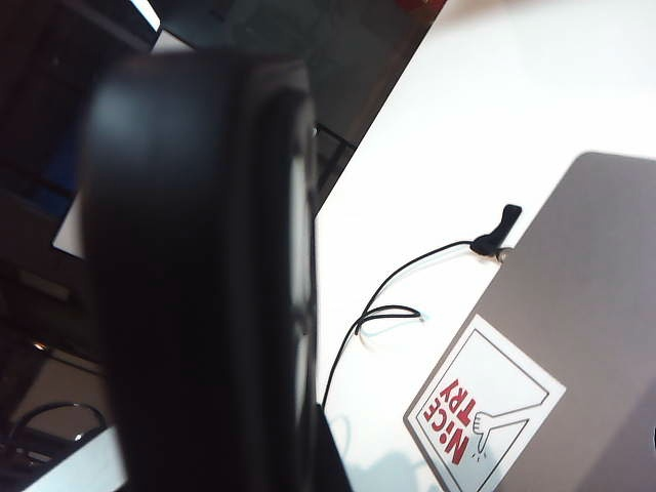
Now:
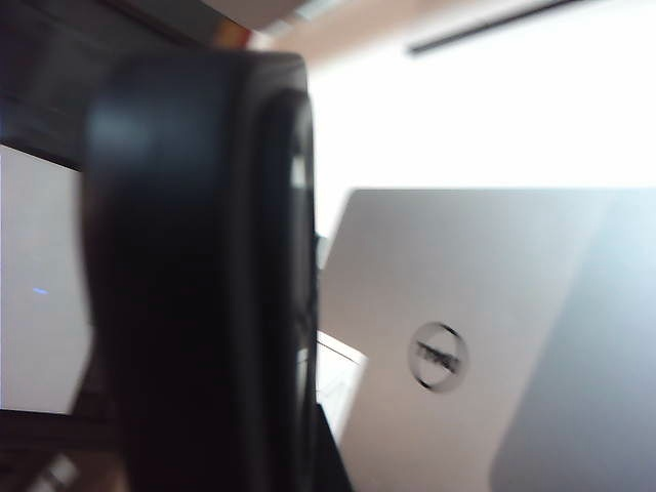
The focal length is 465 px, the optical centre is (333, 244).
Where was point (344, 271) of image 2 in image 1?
[548, 260]
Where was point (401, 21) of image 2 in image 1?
out of view
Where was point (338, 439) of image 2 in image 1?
[492, 475]
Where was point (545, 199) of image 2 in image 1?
out of view
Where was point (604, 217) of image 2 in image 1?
out of view
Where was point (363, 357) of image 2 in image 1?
[555, 384]
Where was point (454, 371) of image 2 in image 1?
out of view
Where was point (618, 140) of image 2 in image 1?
out of view
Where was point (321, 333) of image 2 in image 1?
[494, 330]
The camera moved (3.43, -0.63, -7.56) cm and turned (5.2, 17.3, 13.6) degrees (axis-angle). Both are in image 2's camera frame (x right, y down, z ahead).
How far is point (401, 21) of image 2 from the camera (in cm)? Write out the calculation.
Match in image 1: out of view, so can't triangulate
Estimated depth ≈ 49.9 cm
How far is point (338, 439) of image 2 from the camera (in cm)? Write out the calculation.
Match in image 1: (492, 475)
Lens distortion: small
With the camera's turn undone = (492, 475) rotated by (-5.2, -17.3, -13.6) degrees = (403, 484)
Parallax in x = 403 - 338 = 65 px
Pixels from centre = 403 - 333 = 70 px
Depth = (focal length · move right - pixels from centre · move ahead) / parallax = (465 · 3.43 - 70 · (-7.56)) / 65 = (1594.95 - (-529.2)) / 65 = 2124.15 / 65 = 32.7 cm
